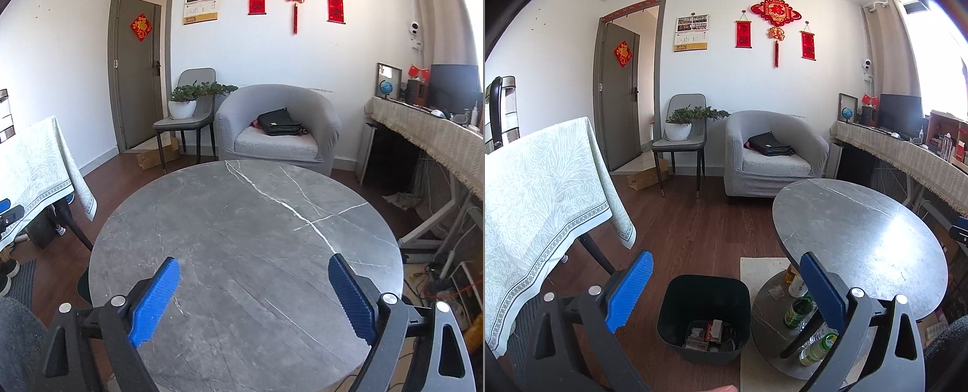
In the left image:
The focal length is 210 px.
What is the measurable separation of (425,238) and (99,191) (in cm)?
234.0

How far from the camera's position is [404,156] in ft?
3.972

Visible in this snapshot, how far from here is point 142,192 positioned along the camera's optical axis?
397mm

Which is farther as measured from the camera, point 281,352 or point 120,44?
point 120,44

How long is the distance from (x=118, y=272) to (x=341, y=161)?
71.43 inches

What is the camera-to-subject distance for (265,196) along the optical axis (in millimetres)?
380

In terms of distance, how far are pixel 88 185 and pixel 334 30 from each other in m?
2.474

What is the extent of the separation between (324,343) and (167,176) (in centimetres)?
43.2

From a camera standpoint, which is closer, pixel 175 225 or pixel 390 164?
pixel 175 225

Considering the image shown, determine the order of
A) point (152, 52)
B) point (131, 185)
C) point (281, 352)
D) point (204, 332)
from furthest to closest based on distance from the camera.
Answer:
point (152, 52) > point (131, 185) > point (204, 332) > point (281, 352)

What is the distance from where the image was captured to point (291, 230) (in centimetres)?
29.9

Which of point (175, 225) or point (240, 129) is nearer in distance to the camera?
point (175, 225)

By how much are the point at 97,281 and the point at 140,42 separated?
2898 millimetres

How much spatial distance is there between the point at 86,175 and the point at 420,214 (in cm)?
302.0

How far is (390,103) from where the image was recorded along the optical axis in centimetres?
101.0

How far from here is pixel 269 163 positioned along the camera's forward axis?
504mm

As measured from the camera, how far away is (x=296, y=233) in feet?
0.959

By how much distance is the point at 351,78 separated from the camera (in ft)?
4.253

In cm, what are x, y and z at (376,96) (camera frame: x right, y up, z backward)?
(107.3, 80.7, -128.1)

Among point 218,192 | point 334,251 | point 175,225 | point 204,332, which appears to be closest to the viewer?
point 204,332

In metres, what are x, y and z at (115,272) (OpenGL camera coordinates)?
(-0.168, -0.100, -0.226)

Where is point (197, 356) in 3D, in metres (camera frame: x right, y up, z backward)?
(-0.043, -0.147, -0.147)

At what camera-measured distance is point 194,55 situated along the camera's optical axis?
4.855ft
